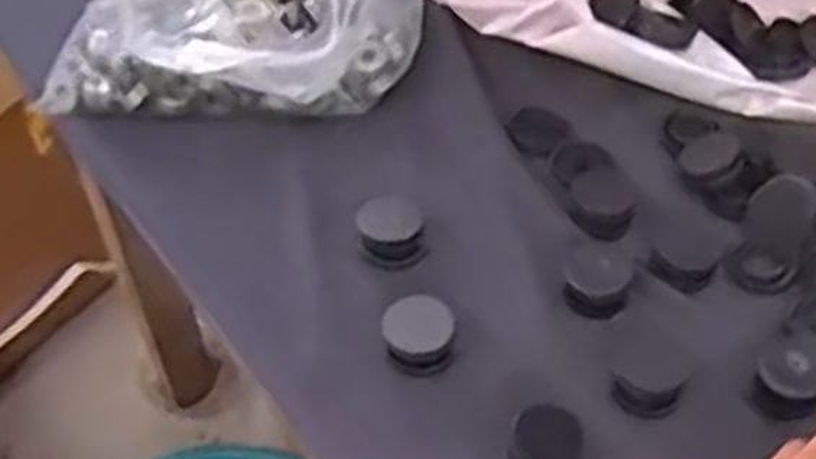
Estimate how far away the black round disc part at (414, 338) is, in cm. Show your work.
Edges: (418, 294), (418, 373)
Actual size ~ 3.6 cm
Size in the image = 373 - 294 = 79 px
Focal length ~ 1150 px
Depth = focal length * actual size / size in the image = 1150 * 3.6 / 79 = 52.4 cm
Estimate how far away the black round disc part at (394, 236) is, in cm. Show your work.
Edges: (390, 195), (390, 268)
Actual size ~ 3.6 cm
Size in the image = 268 - 195 = 73 px
Depth = focal length * actual size / size in the image = 1150 * 3.6 / 73 = 56.7 cm
